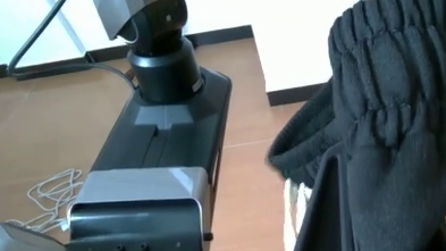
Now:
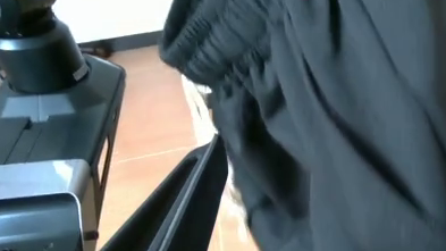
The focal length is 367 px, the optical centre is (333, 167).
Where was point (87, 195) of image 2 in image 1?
[206, 201]
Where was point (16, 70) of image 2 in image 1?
[148, 83]
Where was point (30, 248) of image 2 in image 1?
[162, 245]
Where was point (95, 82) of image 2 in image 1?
[209, 93]
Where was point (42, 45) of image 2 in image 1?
[170, 63]
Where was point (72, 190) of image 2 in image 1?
[195, 195]
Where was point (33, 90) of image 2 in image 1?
[160, 100]
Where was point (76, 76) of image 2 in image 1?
[194, 88]
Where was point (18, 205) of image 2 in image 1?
[153, 206]
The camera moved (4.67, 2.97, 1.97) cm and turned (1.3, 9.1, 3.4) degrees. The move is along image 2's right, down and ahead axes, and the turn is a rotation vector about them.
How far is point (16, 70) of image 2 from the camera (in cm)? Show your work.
In image 1: (148, 83)
Lens distortion: too large to triangulate
Depth ≈ 43.1 cm
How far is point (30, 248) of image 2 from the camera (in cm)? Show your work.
In image 1: (162, 245)
Lens distortion: too large to triangulate
Depth ≈ 34.7 cm
